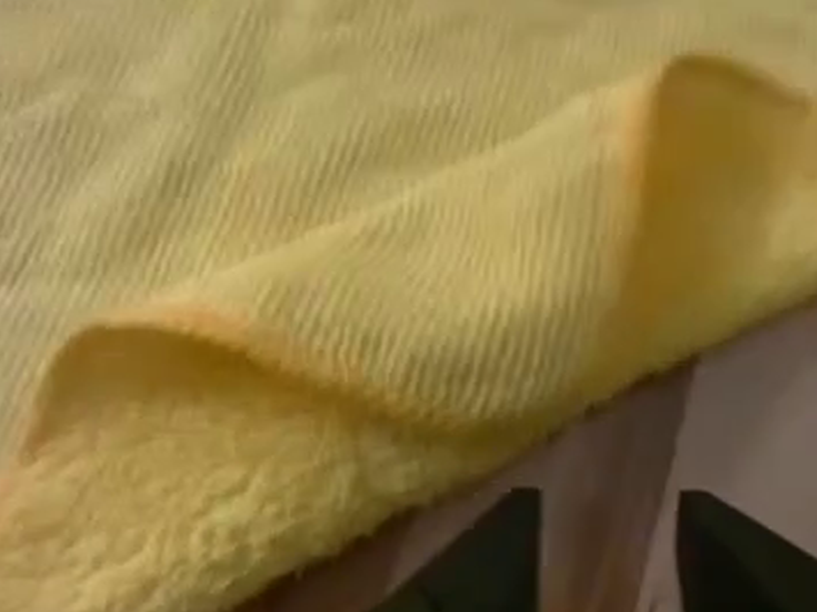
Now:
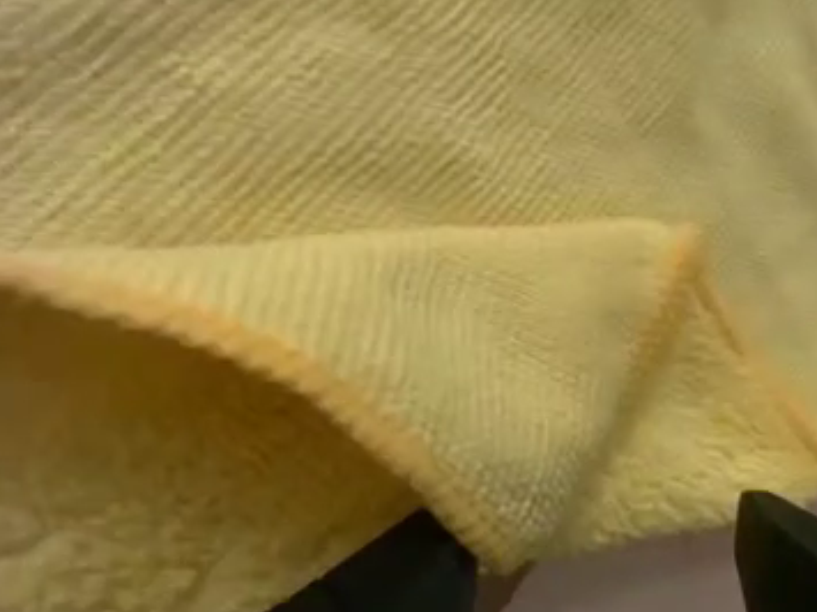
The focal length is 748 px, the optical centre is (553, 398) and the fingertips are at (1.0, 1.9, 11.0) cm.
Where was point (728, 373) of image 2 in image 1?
[795, 133]
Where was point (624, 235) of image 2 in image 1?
[582, 110]
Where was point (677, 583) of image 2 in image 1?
out of view
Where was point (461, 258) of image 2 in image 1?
[439, 197]
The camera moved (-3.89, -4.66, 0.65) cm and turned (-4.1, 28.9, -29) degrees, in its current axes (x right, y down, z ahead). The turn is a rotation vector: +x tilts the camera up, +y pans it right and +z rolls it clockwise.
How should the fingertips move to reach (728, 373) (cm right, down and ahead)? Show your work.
In image 1: (795, 133)
Lens distortion: small
With the camera's turn undone = (795, 133) rotated by (4.1, -28.9, 29) degrees = (532, 147)
Shift in y = 147 - 373 = -226 px
Pixels from centre = 147 - 398 = -251 px
Depth = (focal length * move down - pixels from centre * move ahead) / shift = (748 * (-4.66) - (-251) * 0.65) / (-226) = (-3485.68 - (-163.15)) / (-226) = -3322.53 / (-226) = 14.7 cm
Right of the camera = (x - centre x) * depth / focal length = (728 - 553) * 14.7 / 748 = 3.4 cm
Down from the camera = (y - centre y) * depth / focal length = (373 - 398) * 14.7 / 748 = -0.5 cm
Offset = (right, down, depth) - fingertips = (3.4, -0.5, 14.7) - (1.0, 1.9, 11.0) = (2.4, -2.4, 3.7) cm
Would closing now pinch that exact spot? no
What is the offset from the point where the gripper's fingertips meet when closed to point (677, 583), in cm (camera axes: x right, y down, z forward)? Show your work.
In image 1: out of view, so can't triangulate
Depth ~ 15.7 cm
Right of the camera = (x - centre x) * depth / focal length = (677 - 553) * 15.7 / 748 = 2.6 cm
Down from the camera = (y - centre y) * depth / focal length = (583 - 398) * 15.7 / 748 = 3.9 cm
Offset = (right, down, depth) - fingertips = (2.6, 3.9, 15.7) - (1.0, 1.9, 11.0) = (1.6, 2.0, 4.7) cm
Would closing now pinch that exact spot? no
